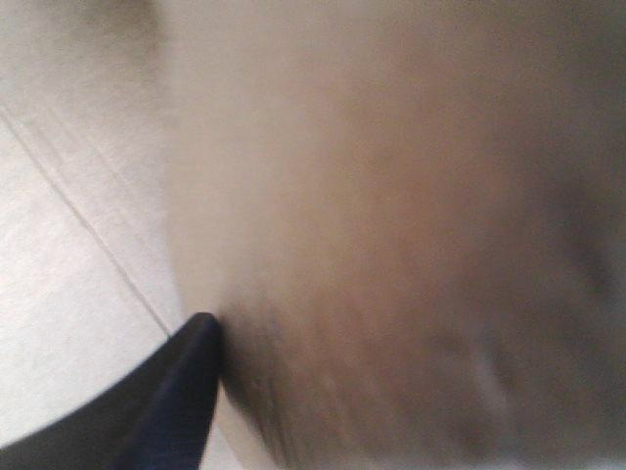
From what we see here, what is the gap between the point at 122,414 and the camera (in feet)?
0.237

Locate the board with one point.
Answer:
[391,246]

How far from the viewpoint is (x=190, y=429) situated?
0.094 metres

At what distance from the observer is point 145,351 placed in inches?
6.68

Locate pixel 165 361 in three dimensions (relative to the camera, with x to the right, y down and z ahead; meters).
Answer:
(-0.027, 0.028, 0.090)

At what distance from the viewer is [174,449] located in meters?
0.084

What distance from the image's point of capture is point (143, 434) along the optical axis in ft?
0.224

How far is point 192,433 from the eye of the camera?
0.095 m

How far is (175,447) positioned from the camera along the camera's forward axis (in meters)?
0.085

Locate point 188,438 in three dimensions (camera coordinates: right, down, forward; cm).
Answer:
(-2.3, 4.3, 9.3)

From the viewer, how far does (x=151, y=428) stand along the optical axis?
71mm
